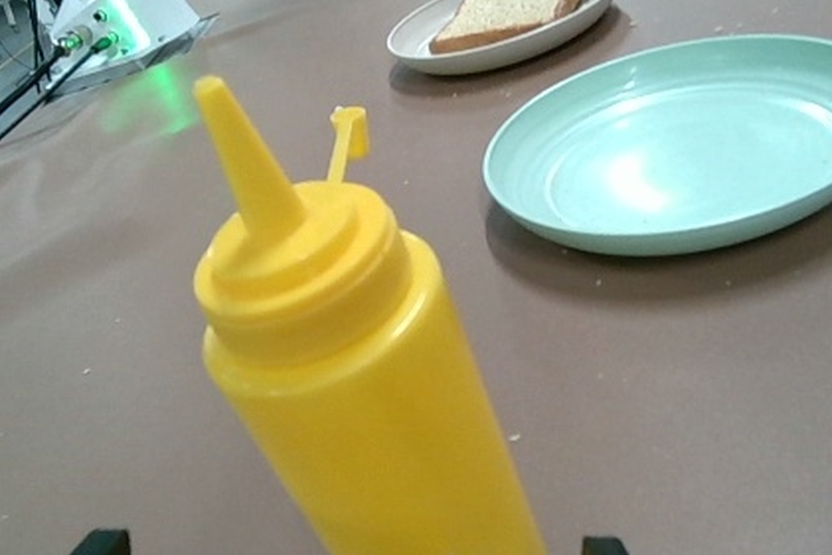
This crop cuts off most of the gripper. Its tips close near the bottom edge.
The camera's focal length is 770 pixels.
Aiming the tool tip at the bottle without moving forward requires 0.3 centimeters to the right and 3.5 centimeters up.
